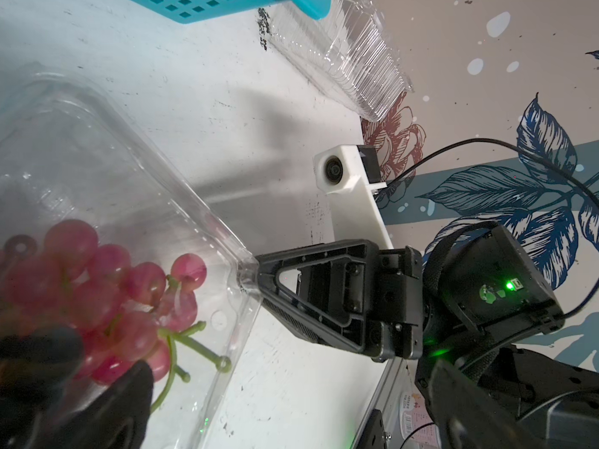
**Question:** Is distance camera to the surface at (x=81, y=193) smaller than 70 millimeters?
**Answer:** no

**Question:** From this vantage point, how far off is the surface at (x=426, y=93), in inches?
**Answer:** Its depth is about 20.8 inches.

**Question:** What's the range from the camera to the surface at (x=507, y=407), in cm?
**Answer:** Maybe 22.3 centimeters.

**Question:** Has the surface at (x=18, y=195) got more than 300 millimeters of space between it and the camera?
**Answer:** no

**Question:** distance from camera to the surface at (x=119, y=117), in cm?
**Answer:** Roughly 16.4 centimeters from the viewpoint.

